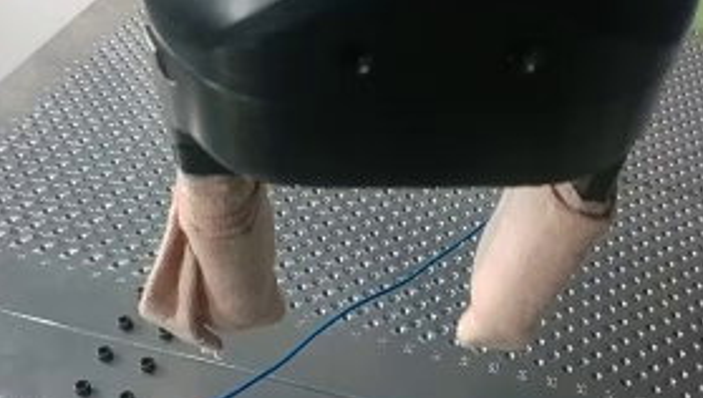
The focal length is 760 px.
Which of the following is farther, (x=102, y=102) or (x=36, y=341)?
(x=102, y=102)

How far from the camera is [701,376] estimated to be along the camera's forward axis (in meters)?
0.539

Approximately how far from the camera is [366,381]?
50.8cm

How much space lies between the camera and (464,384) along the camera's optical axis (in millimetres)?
514

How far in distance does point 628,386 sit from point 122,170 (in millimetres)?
445

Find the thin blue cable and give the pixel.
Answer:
(296, 348)

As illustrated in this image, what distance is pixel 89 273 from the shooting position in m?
0.566

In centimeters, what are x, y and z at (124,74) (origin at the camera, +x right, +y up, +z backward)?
(-23.3, 12.8, -79.5)

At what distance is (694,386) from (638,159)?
0.915 feet

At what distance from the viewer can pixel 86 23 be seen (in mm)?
872

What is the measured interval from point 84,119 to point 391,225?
0.313 m

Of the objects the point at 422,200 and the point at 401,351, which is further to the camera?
the point at 422,200

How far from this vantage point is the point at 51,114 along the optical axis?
0.728m

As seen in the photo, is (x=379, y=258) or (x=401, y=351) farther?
(x=379, y=258)

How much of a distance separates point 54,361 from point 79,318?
4.0cm

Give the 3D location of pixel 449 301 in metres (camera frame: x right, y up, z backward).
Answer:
(0.074, -0.077, -0.576)

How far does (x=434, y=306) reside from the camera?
22.50 inches

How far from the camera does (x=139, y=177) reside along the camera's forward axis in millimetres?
663
